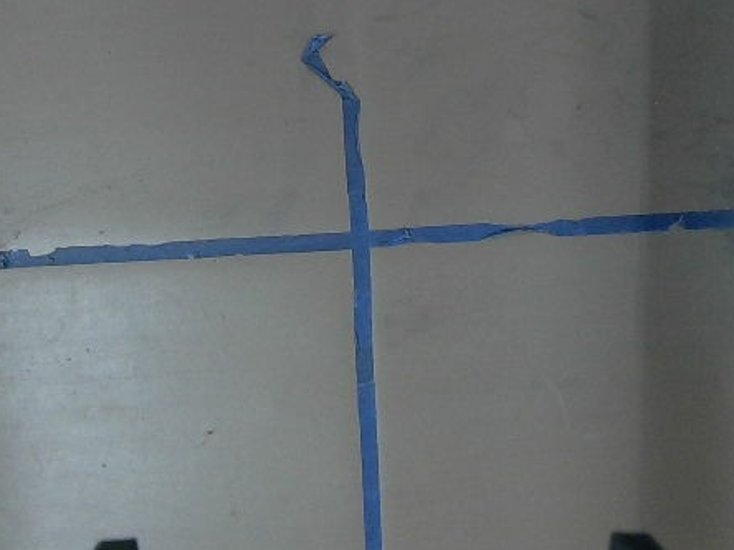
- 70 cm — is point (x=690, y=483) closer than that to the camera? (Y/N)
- Y
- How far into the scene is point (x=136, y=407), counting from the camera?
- About 44.7 cm
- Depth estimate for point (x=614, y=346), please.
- About 45.2 cm
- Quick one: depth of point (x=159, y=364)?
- About 44.3 cm
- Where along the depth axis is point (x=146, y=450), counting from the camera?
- About 45.1 cm
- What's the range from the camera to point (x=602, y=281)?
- About 44.5 cm
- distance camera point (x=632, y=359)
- About 45.3 cm
